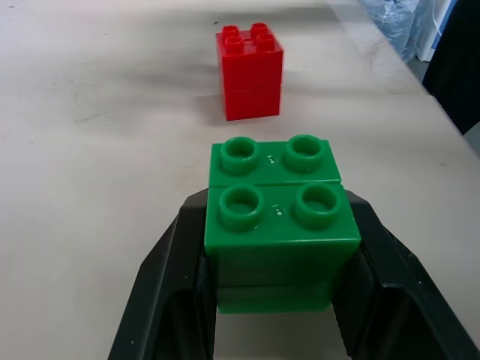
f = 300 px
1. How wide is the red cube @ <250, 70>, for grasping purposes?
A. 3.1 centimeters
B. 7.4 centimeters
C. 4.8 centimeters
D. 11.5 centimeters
A.
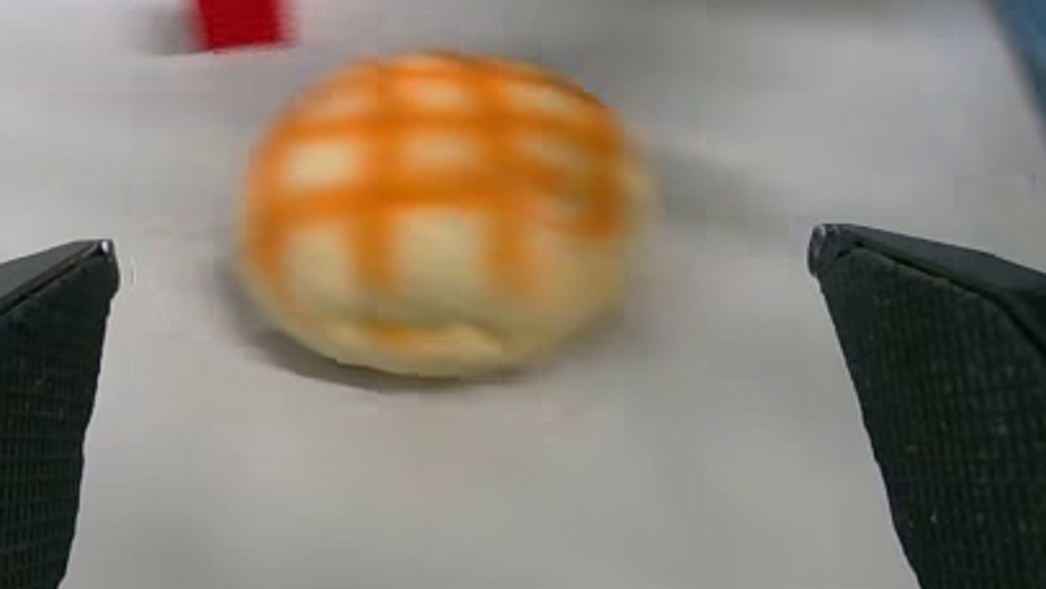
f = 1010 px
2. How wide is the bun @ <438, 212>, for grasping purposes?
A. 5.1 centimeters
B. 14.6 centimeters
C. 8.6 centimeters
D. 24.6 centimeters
C.
